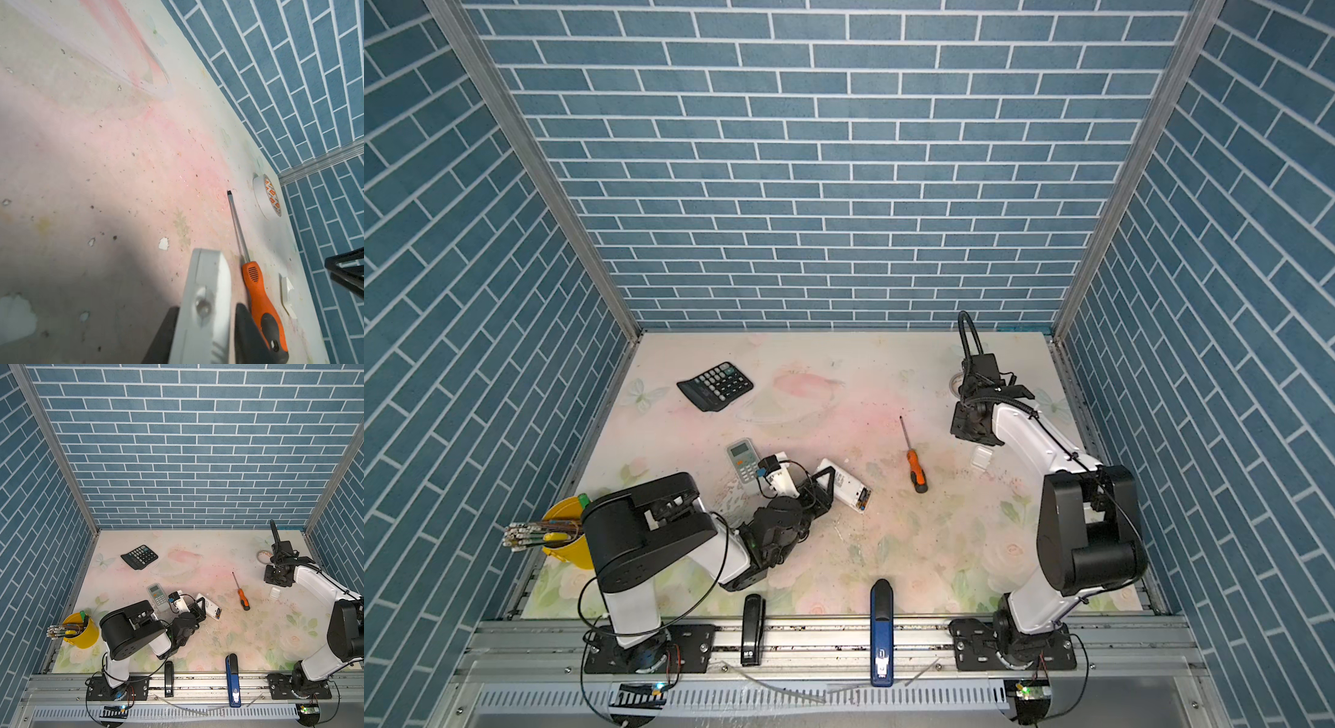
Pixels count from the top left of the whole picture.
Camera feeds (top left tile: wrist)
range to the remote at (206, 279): 84 millimetres.
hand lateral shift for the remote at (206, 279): 1 millimetre to the right.
